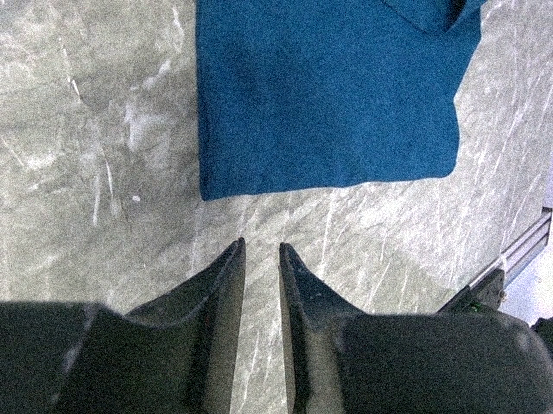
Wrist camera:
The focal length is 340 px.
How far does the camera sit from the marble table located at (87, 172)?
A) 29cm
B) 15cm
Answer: B
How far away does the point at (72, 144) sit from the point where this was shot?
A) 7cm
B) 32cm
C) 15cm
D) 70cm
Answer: C
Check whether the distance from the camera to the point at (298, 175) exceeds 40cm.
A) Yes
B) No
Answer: B
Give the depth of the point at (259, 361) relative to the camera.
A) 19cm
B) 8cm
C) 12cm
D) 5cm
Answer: D
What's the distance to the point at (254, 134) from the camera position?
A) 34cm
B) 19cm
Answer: B
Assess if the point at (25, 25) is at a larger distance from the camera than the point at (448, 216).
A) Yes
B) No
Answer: B
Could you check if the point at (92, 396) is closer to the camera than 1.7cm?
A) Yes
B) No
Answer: B
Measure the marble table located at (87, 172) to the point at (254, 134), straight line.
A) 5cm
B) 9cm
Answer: B
